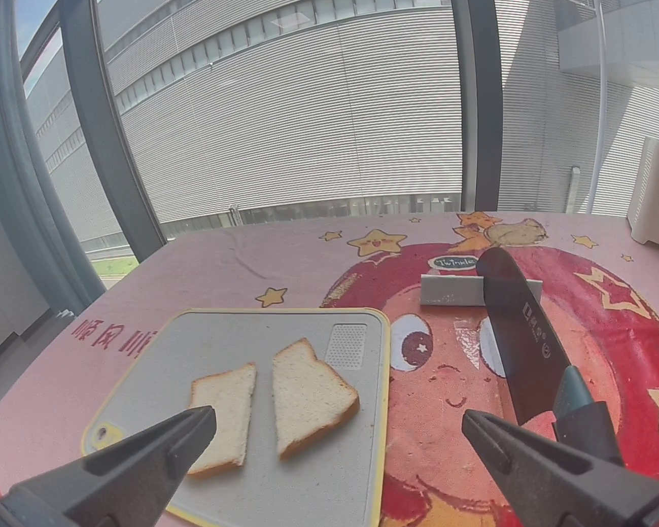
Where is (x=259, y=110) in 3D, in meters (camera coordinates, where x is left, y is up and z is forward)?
(0.241, 0.526, 0.828)

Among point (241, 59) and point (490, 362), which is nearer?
point (490, 362)

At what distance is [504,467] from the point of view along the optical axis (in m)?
0.060

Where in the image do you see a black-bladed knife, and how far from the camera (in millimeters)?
(524, 335), 138 millimeters

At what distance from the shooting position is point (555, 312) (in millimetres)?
195

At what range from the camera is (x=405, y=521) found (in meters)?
0.097

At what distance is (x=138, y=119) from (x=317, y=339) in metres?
1.317

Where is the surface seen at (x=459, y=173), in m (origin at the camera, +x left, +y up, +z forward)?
(-0.406, 0.290, 0.759)

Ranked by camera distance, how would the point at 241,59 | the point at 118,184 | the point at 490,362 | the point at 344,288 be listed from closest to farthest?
the point at 490,362, the point at 344,288, the point at 241,59, the point at 118,184

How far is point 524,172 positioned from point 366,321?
0.798 meters

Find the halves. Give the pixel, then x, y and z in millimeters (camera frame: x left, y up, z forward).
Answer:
(223,416), at (74, -104, 158)

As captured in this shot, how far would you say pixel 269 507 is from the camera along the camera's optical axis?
111 mm

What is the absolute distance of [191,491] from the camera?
0.393 ft

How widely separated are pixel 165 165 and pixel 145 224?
12.85 inches

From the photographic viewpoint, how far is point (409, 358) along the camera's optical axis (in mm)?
194

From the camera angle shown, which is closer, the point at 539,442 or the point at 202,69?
the point at 539,442

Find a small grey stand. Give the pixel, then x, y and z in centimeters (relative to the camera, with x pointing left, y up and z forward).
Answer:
(463, 288), at (-12.3, -2.2, 22.3)

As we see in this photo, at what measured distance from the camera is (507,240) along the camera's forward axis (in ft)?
1.044

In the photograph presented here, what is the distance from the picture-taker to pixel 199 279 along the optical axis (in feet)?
1.246

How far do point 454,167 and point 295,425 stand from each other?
0.840 meters
